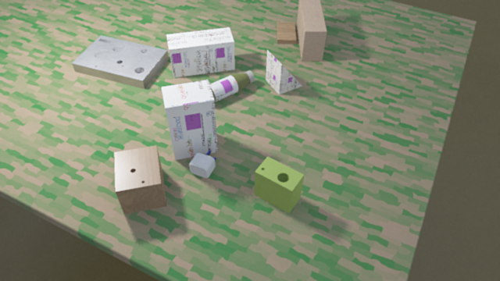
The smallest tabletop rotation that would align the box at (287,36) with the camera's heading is 1°.
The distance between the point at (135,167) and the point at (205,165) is 5.5 inches.
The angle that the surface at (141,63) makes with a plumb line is 89°.
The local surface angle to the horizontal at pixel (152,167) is 0°.
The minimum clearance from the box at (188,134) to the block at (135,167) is 1.4 inches.
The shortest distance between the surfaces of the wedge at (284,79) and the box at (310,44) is 2.3 inches.
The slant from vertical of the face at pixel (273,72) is 0°.
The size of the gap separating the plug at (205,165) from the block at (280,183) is 4.0 inches.
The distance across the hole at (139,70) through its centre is 1.0 inches.
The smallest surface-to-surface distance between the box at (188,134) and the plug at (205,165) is 0.2 inches.
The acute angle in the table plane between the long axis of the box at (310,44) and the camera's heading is 0°.
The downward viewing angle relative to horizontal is 48°.
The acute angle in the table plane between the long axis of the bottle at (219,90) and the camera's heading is 54°.
